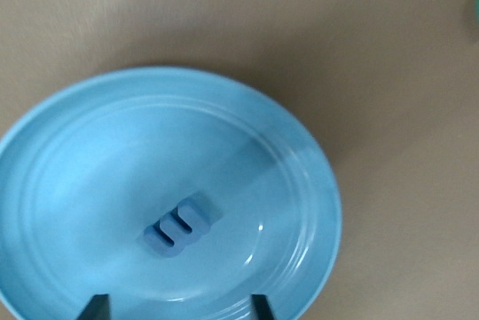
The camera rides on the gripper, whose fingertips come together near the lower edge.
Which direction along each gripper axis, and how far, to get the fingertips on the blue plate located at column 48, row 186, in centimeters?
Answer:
7.2cm left, 5.7cm up, 2.6cm forward
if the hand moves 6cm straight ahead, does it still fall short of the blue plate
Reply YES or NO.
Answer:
NO
